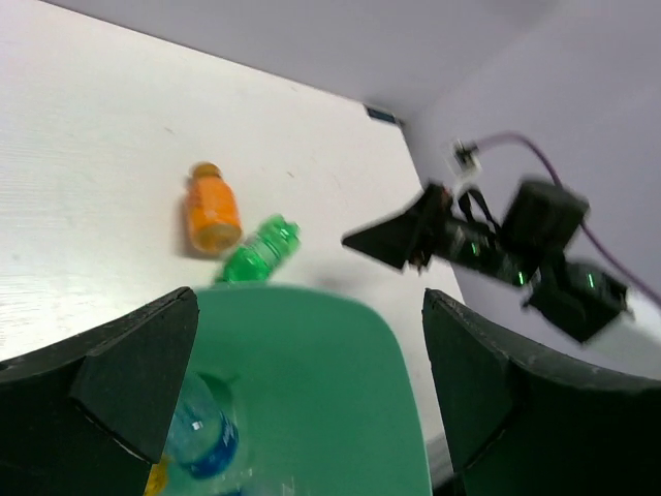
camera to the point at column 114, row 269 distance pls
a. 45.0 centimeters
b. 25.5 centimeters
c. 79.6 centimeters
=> a
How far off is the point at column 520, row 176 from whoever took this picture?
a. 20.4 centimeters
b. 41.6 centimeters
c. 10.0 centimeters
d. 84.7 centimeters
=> d
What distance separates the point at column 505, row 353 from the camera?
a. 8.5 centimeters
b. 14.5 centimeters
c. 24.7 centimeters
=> a
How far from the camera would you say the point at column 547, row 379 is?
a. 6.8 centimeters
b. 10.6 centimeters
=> a
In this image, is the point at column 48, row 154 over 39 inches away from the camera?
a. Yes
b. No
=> b
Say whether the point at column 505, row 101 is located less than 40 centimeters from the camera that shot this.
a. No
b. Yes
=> a
